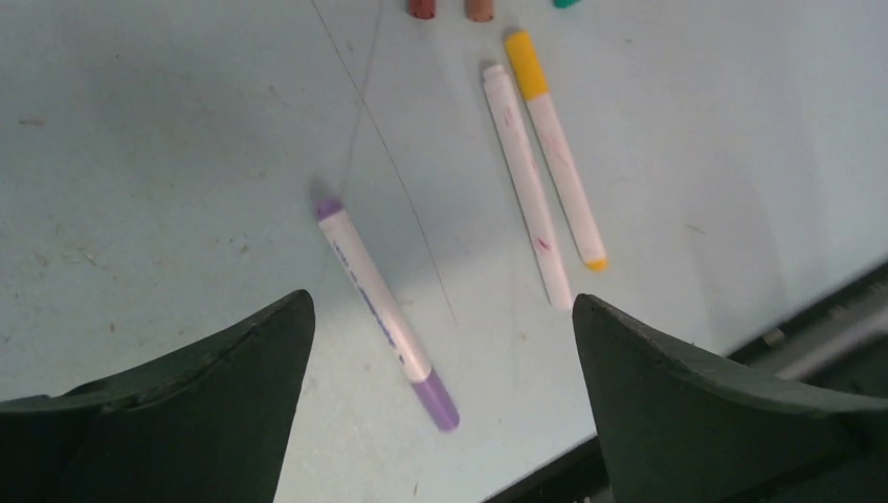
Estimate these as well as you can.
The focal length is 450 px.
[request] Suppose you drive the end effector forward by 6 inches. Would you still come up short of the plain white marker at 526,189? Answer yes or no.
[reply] no
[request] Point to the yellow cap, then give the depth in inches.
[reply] 527,66, 8.2 inches
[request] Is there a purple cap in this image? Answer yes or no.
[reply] yes
